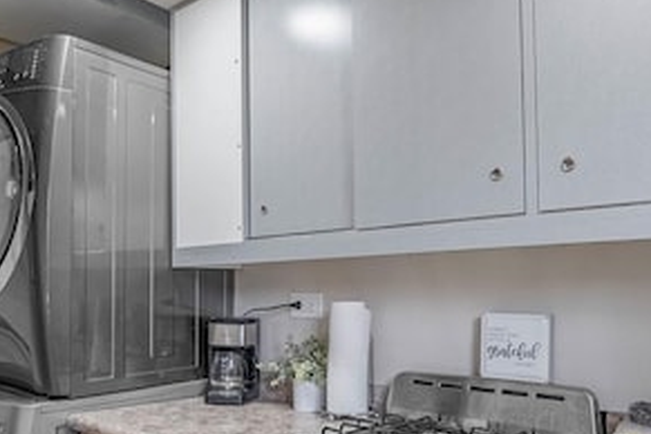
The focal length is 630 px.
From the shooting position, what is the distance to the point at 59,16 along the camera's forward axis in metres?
2.25

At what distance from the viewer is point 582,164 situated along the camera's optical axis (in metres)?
1.26

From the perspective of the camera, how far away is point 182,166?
2.01 metres

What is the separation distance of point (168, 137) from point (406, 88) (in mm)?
884

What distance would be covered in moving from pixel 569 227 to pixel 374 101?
0.56m

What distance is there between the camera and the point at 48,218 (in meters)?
1.67

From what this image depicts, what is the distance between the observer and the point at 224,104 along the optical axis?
6.30 feet

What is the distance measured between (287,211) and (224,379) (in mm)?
590

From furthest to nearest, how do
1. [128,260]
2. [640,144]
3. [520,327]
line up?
[128,260]
[520,327]
[640,144]

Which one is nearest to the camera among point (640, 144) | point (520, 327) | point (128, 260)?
point (640, 144)

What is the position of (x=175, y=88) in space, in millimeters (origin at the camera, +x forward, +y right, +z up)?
(2058, -491, 408)

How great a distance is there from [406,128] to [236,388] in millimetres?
960

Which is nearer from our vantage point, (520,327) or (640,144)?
(640,144)

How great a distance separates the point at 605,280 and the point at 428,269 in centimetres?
46

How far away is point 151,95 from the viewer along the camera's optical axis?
6.63ft

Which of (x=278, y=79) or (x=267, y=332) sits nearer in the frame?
(x=278, y=79)

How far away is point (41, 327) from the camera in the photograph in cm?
164

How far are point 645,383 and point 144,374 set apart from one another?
1.36m

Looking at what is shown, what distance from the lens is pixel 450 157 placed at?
144 cm

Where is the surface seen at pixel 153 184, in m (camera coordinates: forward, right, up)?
(1.99, -0.55, 0.10)

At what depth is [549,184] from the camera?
4.25ft

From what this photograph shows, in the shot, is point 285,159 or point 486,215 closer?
point 486,215

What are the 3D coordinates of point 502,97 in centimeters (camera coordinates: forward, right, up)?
(137, 36, 24)
